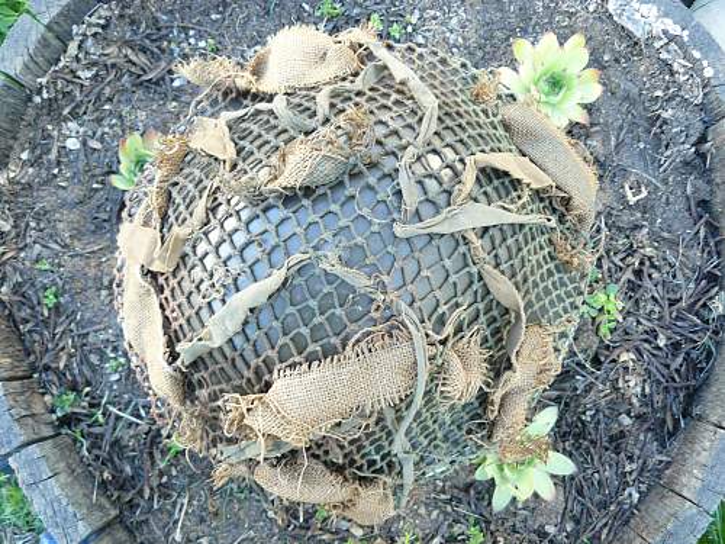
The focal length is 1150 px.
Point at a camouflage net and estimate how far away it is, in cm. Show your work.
Position in the image: (353, 267)
Endpoints: (218, 480), (487, 76)
Size in pixels = sqrt((487 - 218)^2 + (480 - 76)^2) = 485 px
Actual size ≈ 30.0 cm
Depth = focal length * actual size / size in pixels = 1150 * 30.0 / 485 = 71.1 cm
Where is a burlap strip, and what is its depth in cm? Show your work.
Position in the image: (325, 392)
Endpoints: (225, 430), (413, 359)
Size in pixels = sqrt((413 - 225)^2 + (430 - 359)^2) = 201 px
Actual size ≈ 11.5 cm
Depth = focal length * actual size / size in pixels = 1150 * 11.5 / 201 = 65.8 cm
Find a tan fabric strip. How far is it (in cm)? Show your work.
Position in the image: (415, 401)
Endpoints: (403, 507), (409, 306)
Size in pixels = sqrt((409 - 403)^2 + (507 - 306)^2) = 201 px
Actual size ≈ 11.9 cm
Depth = focal length * actual size / size in pixels = 1150 * 11.9 / 201 = 68.1 cm
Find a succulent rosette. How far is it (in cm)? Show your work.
Position in the image: (554, 77)
Endpoints: (512, 48), (593, 100)
Size in pixels = sqrt((593 - 512)^2 + (100 - 48)^2) = 96 px
Actual size ≈ 7.6 cm
Depth = focal length * actual size / size in pixels = 1150 * 7.6 / 96 = 91.0 cm
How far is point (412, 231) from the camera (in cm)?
67.2
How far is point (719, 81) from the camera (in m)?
0.95
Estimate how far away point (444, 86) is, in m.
0.77
